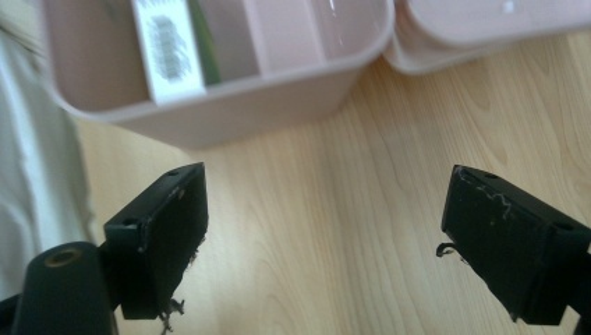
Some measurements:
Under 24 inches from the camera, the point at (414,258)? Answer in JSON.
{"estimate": true}
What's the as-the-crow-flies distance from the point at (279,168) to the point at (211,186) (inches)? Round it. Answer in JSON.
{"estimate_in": 2}
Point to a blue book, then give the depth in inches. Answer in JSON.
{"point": null, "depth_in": null}
